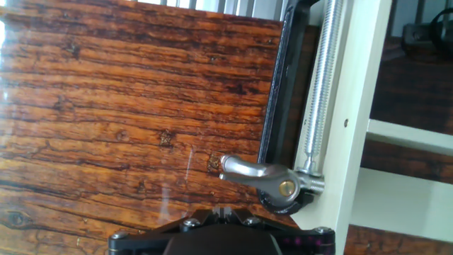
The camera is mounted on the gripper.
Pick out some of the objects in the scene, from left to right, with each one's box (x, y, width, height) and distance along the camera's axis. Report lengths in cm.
white metal frame: [132, 0, 321, 254], 28.8 cm
silver metal clamp: [219, 155, 105, 51], 27.5 cm
black cable: [429, 8, 24, 51], 42.3 cm

